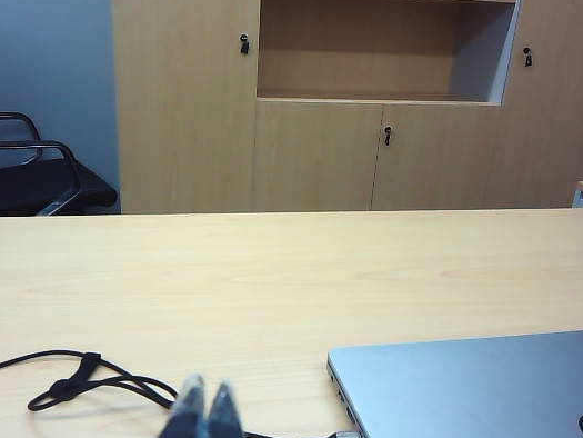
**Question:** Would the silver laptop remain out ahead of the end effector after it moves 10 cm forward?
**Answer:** Yes.

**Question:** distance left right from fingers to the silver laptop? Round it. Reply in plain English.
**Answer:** 18 cm to the right, more or less.

